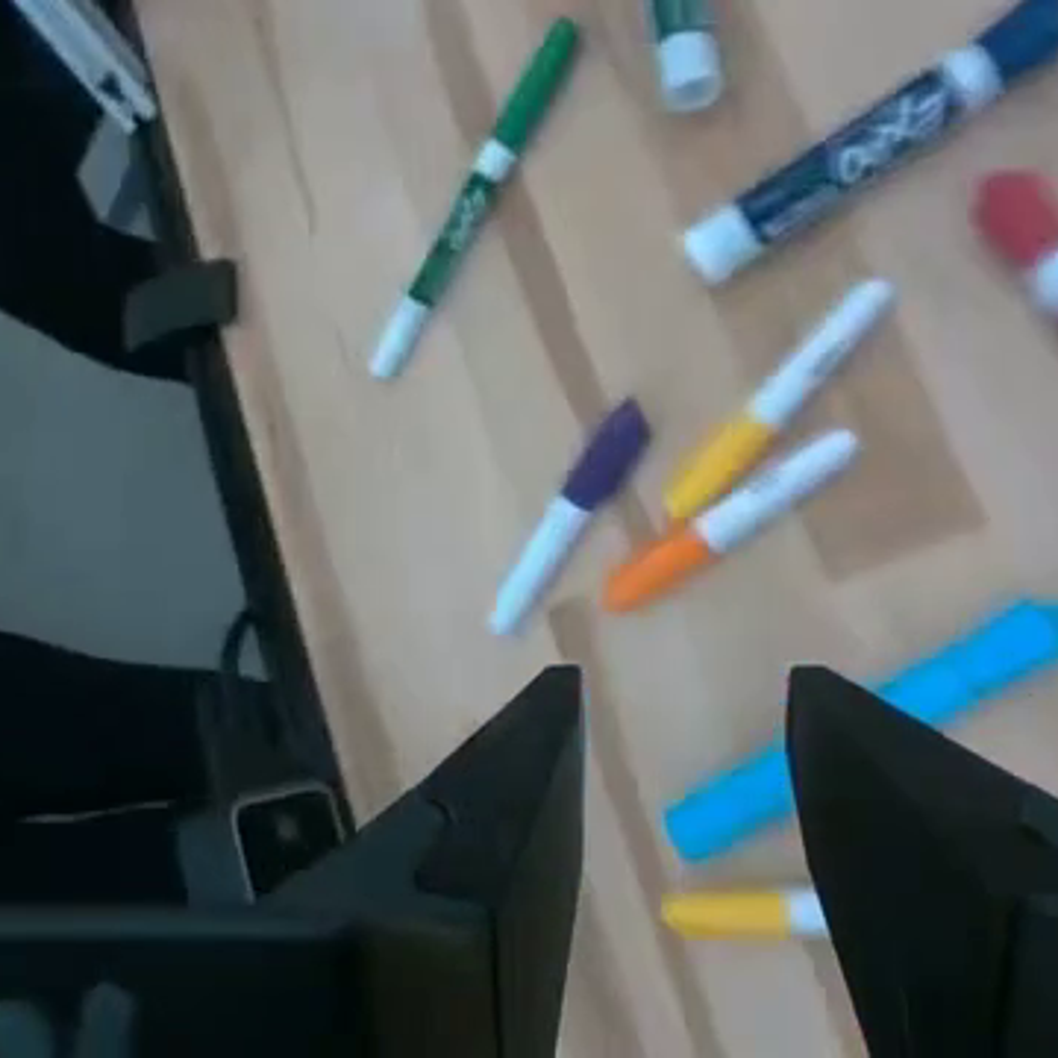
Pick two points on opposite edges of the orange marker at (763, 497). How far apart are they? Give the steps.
Real size ≈ 8.8 cm
Opposite edges: (607, 602), (854, 438)
Apparent size = √((854 - 607)² + (602 - 438)²) = 296 px
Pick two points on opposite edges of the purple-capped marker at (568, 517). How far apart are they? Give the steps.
Real size ≈ 8.5 cm
Opposite edges: (494, 629), (639, 411)
Apparent size = √((639 - 494)² + (629 - 411)²) = 262 px
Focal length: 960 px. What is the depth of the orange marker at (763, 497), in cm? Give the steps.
Distance from the camera = focal length × real size / apparent size = 960 × 8.8 / 296 = 28.5 cm
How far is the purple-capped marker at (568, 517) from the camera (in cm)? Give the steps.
Distance from the camera = focal length × real size / apparent size = 960 × 8.5 / 262 = 31.1 cm
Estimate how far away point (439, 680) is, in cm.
32.7
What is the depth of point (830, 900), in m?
0.09
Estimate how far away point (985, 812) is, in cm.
6.9
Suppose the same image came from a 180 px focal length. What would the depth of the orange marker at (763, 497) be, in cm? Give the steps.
Distance from the camera = focal length × real size / apparent size = 180 × 8.8 / 296 = 5.4 cm
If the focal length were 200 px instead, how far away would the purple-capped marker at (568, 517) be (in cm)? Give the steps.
Distance from the camera = focal length × real size / apparent size = 200 × 8.5 / 262 = 6.5 cm
